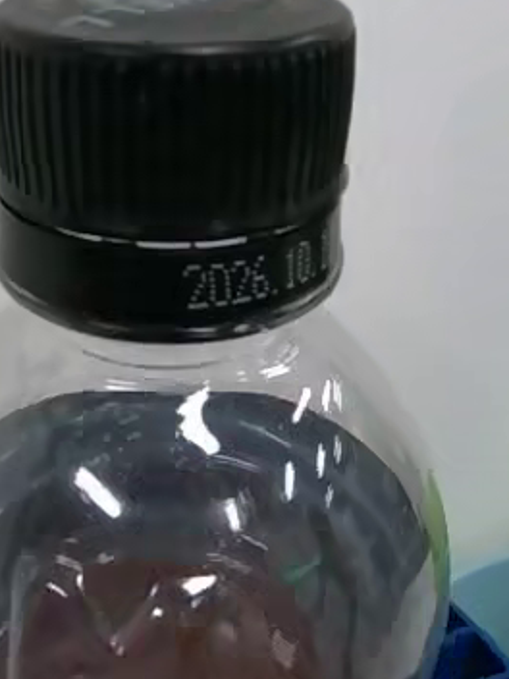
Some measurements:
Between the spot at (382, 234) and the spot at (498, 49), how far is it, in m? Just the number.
0.075

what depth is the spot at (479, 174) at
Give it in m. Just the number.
0.282

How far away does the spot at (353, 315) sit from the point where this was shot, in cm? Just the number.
26.5

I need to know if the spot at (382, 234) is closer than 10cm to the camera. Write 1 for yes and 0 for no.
0

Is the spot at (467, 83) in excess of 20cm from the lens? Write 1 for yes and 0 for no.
1

